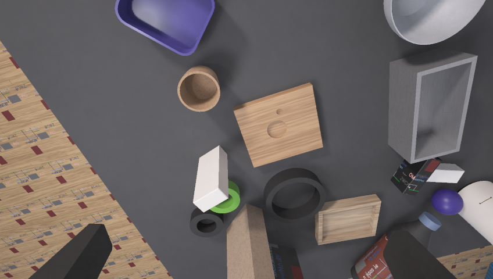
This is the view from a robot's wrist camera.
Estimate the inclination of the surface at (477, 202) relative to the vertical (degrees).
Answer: 0 degrees
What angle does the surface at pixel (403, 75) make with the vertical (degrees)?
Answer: 0 degrees
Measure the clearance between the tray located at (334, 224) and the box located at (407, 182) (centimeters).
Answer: 3 centimeters
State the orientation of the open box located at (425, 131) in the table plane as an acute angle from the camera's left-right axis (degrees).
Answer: 75 degrees
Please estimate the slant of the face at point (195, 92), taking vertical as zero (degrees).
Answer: 90 degrees
